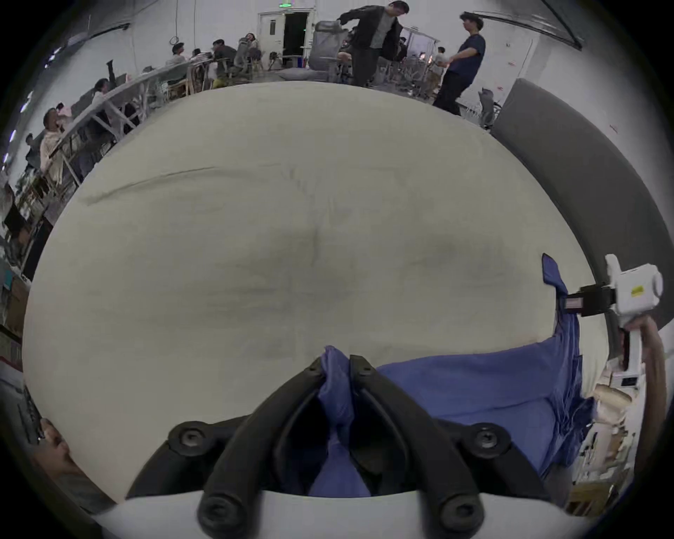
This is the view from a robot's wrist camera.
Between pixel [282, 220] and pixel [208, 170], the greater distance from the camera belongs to pixel [208, 170].
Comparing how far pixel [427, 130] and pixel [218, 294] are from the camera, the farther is pixel [427, 130].
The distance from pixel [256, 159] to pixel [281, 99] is 435 mm.
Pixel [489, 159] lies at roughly 508 mm from the camera.
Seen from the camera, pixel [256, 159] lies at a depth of 290 mm.
